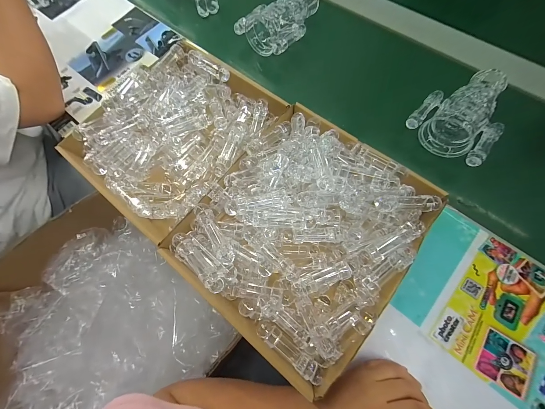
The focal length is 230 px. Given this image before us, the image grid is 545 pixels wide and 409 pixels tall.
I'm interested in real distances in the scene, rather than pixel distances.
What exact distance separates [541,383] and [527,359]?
0.028 meters

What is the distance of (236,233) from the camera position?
34.3 cm

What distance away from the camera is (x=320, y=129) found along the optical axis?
0.365 m

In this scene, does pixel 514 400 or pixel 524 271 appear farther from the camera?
pixel 524 271

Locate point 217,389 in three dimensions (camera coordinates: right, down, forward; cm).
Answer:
(-7.4, 24.8, 31.0)

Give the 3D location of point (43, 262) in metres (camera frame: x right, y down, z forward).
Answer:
(-0.499, 0.126, 0.504)

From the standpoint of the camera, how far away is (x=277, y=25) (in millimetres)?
466

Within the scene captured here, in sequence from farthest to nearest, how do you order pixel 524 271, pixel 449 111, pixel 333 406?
pixel 449 111 → pixel 524 271 → pixel 333 406

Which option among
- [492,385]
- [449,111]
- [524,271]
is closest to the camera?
[492,385]

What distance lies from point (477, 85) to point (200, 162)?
49.1 centimetres

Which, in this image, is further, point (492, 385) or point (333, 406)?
point (492, 385)

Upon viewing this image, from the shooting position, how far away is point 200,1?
54.7cm

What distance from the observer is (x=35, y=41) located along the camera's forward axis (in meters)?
0.392

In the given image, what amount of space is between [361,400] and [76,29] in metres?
0.901

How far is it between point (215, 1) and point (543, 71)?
805 millimetres

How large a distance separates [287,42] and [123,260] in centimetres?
57.1

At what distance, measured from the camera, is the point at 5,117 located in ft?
1.257

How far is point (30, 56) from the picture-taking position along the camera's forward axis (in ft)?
1.286

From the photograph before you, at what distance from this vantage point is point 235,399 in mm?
299

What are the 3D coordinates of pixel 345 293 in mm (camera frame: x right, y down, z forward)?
(102, 125, 325)

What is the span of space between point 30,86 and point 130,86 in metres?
0.165

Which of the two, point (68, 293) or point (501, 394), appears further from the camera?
point (68, 293)

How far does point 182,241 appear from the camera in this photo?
0.314 m
